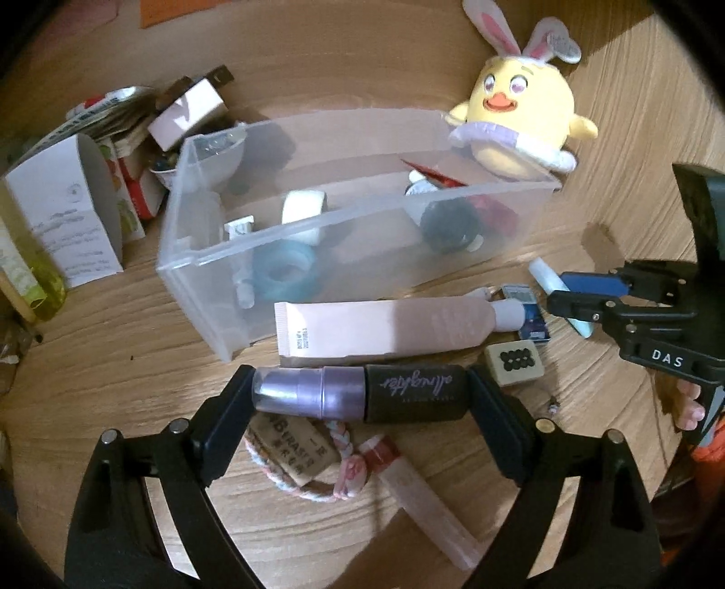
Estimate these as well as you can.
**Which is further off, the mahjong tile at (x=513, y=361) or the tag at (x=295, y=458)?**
the mahjong tile

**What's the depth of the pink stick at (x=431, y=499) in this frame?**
3.7 inches

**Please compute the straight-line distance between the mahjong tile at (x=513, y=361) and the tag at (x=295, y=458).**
4.7 inches

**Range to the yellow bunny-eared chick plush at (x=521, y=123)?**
9.0 inches

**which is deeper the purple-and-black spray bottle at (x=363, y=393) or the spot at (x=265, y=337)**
the spot at (x=265, y=337)

